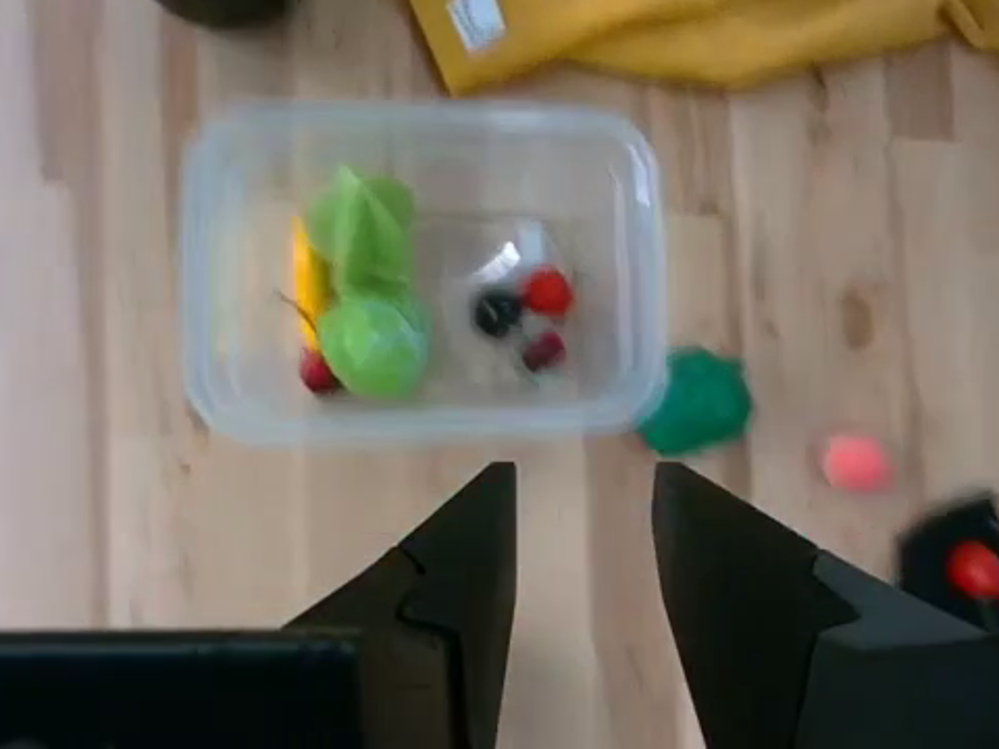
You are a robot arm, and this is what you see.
The left/right displacement of the small pink ball relative to the tool tip is 148 mm to the right.
The forward offset of the small pink ball from the gripper's fingertips along the tool axis is 202 mm.
